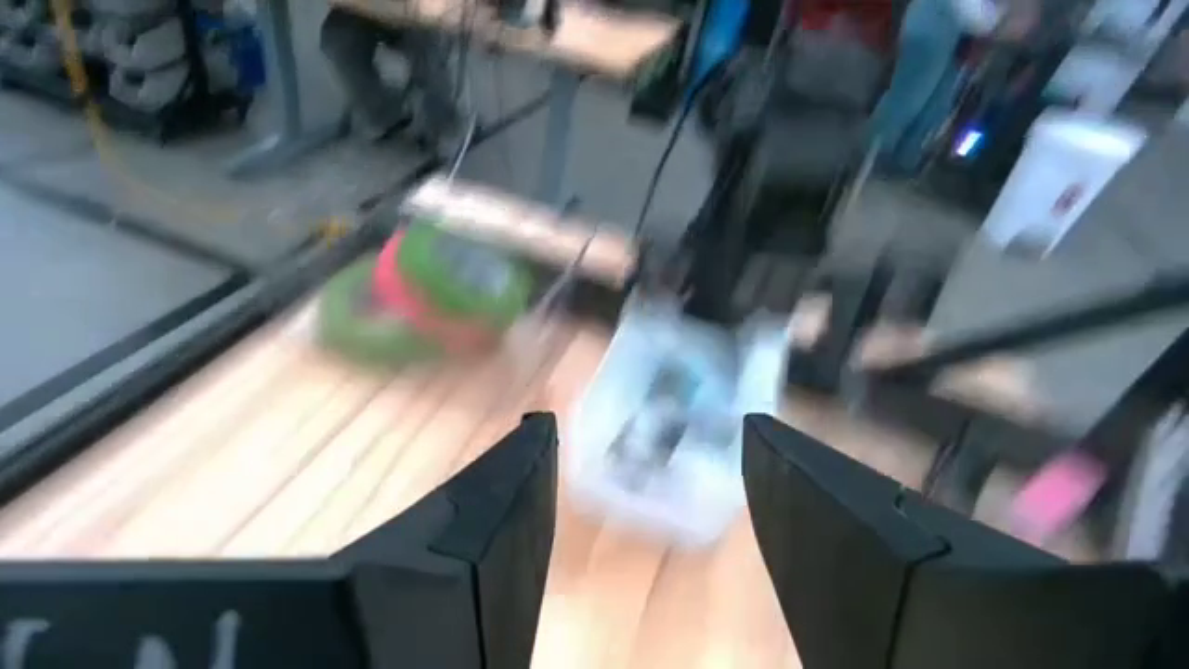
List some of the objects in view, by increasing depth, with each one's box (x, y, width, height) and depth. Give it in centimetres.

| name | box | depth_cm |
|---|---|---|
| white bucket | [565, 297, 223, 251] | 38.7 |
| pink object | [1011, 452, 96, 92] | 42.8 |
| wooden desk | [0, 184, 929, 485] | 43.7 |
| pink object | [373, 232, 121, 119] | 50.2 |
| white bucket | [981, 112, 165, 144] | 293.4 |

